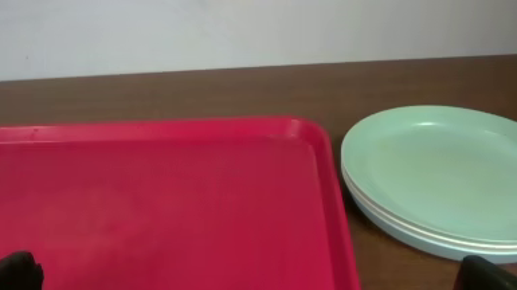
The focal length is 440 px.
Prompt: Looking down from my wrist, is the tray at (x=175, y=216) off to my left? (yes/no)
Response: Yes.

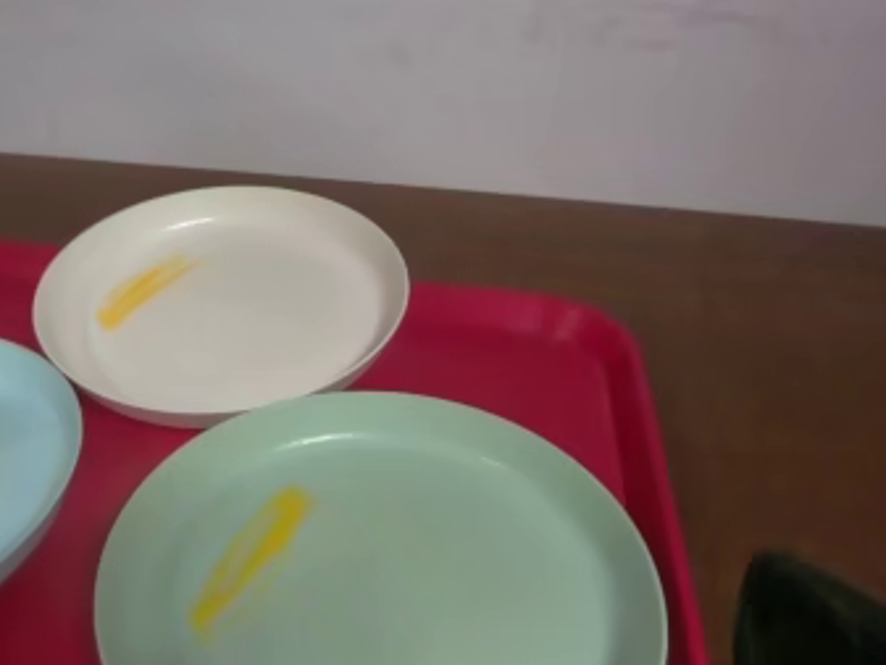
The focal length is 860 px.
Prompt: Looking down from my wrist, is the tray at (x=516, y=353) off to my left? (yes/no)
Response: No.

